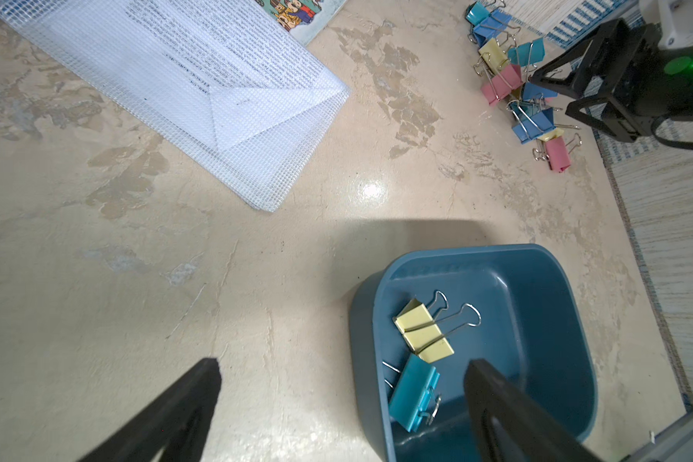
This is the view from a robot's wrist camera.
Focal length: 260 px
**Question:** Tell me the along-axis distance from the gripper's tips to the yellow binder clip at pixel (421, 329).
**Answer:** 0.112 metres ahead.

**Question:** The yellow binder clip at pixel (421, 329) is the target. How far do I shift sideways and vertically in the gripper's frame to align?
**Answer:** The gripper should go 0.069 metres right and 0.103 metres down.

